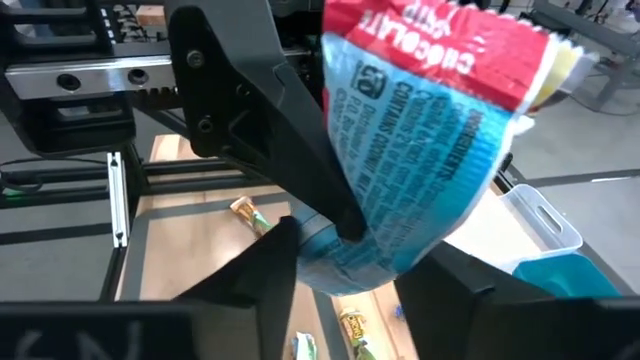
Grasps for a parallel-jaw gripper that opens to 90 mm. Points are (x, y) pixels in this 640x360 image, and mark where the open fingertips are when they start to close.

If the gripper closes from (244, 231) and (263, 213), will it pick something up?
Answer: Yes

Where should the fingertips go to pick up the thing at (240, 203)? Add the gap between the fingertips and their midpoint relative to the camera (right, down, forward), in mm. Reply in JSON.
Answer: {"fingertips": [[240, 224], [261, 210]], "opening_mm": 47, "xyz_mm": [-117, 69, 576]}

